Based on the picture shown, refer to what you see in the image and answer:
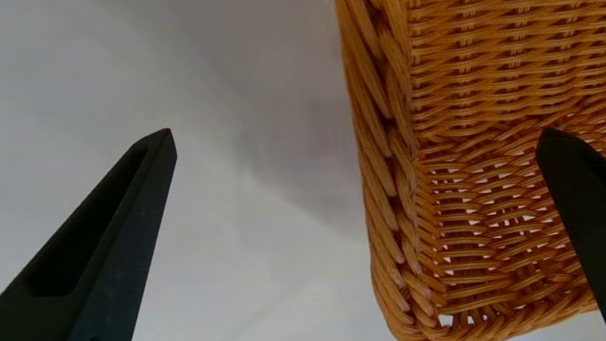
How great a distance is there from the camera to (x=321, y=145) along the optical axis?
0.222 meters

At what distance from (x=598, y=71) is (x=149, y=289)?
0.247 metres

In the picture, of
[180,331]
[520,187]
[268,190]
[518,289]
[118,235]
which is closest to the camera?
[118,235]

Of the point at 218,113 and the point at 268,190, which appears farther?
the point at 268,190

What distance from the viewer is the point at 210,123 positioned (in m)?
0.203

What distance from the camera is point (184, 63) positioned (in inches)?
7.31

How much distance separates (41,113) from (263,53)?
87 mm

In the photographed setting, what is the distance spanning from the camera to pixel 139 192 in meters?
0.099

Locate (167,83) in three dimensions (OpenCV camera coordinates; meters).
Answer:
(-0.052, -0.034, 0.189)

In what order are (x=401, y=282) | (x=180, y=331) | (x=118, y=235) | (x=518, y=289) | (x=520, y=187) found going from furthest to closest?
1. (x=180, y=331)
2. (x=520, y=187)
3. (x=518, y=289)
4. (x=401, y=282)
5. (x=118, y=235)

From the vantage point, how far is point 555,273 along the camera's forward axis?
185 mm

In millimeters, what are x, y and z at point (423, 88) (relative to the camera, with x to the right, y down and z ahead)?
(53, -36, 206)

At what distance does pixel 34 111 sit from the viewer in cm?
18.4

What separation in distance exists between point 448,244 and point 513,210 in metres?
0.034

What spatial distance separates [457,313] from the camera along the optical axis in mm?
182

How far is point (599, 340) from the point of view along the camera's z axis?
41.0 cm

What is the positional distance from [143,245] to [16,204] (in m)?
0.134

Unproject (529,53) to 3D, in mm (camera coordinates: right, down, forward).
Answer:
(101, -52, 208)

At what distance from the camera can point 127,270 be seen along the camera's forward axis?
0.092 meters

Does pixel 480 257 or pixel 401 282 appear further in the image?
pixel 480 257

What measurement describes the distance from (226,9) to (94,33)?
4.7 centimetres

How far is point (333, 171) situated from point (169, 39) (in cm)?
9.6

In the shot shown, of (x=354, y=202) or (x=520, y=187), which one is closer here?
(x=520, y=187)
